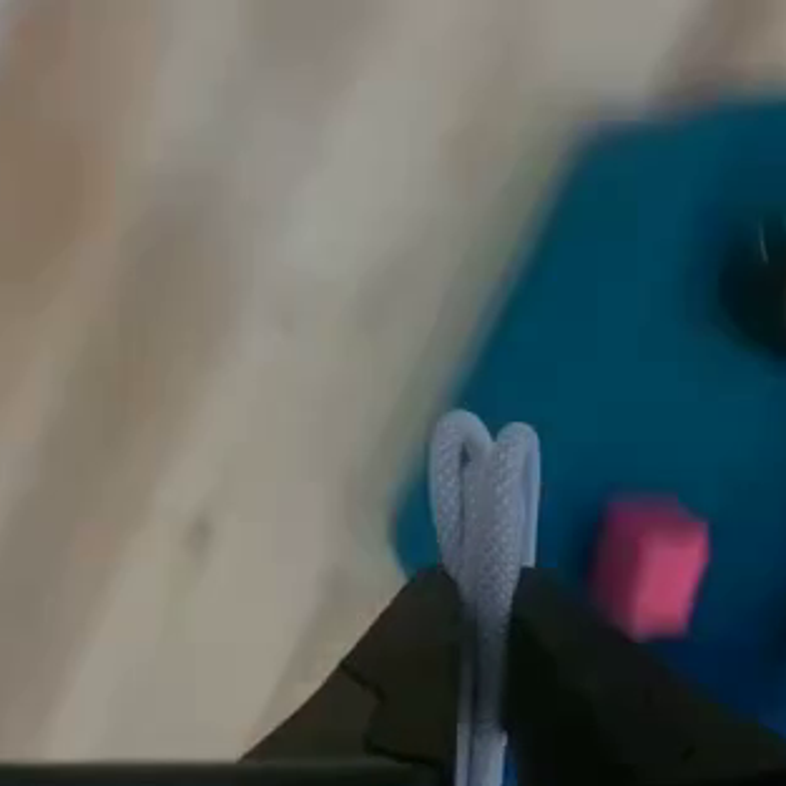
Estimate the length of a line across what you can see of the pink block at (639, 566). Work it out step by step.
Physical span ≈ 3.9 cm
Edge pixels: (596, 556), (698, 580)
Span in the image = √((698 − 596)² + (580 − 556)²) = 105 px
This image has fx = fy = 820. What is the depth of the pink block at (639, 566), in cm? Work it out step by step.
Distance from the camera = focal length × physical span / span in the image = 820 × 3.9 / 105 = 30.5 cm
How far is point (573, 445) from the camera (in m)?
0.310
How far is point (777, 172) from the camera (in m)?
0.253
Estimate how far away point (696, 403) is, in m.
0.329
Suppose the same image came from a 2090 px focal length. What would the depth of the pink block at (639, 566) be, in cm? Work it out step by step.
Distance from the camera = focal length × physical span / span in the image = 2090 × 3.9 / 105 = 77.6 cm
